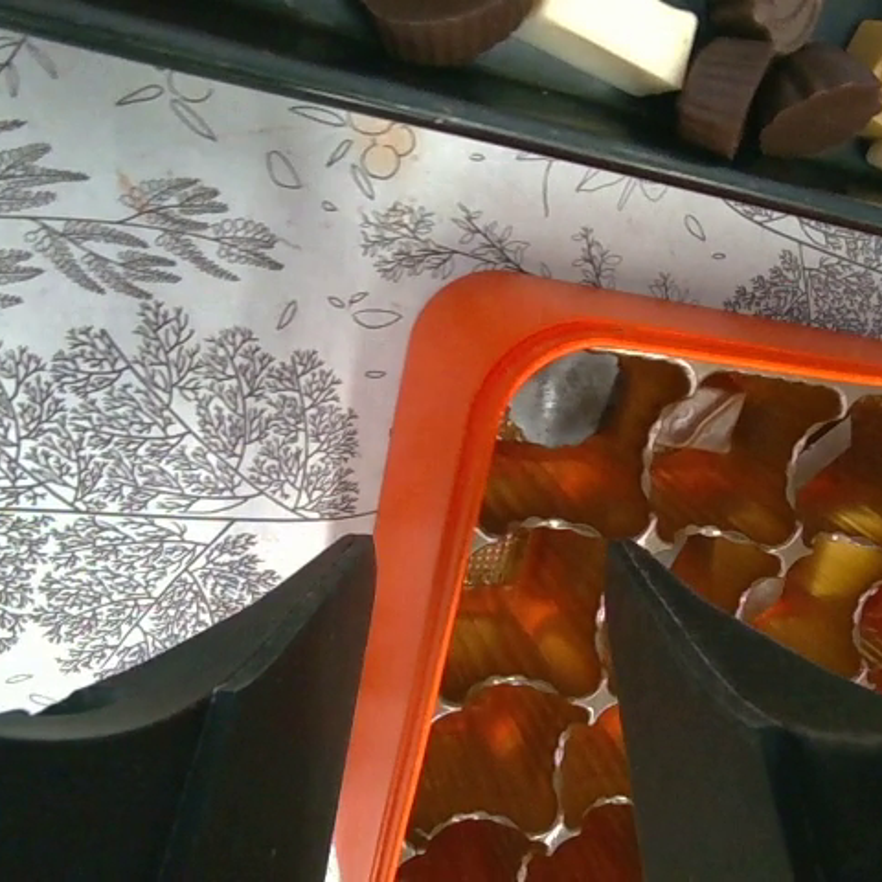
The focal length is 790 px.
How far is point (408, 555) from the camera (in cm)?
17.5
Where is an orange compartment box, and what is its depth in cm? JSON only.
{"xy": [831, 552], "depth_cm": 23.2}
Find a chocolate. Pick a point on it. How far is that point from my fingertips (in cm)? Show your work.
Where the fingertips would meet: at (490, 549), depth: about 14.9 cm
Chocolate: at (734, 63), depth: about 16.7 cm
Ahead = object depth - fingertip depth = 16.7 - 14.9 = 1.8 cm
Right of the fingertips: about 5.1 cm
Down from the fingertips: about -10.1 cm
Total distance = sqrt(ahead^2 + right^2 + down^2) = sqrt(1.8^2 + 5.1^2 + (-10.1)^2) = 11.5 cm
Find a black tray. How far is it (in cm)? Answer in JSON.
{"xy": [294, 46], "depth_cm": 15.1}
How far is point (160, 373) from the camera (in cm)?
17.8
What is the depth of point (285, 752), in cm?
8.6
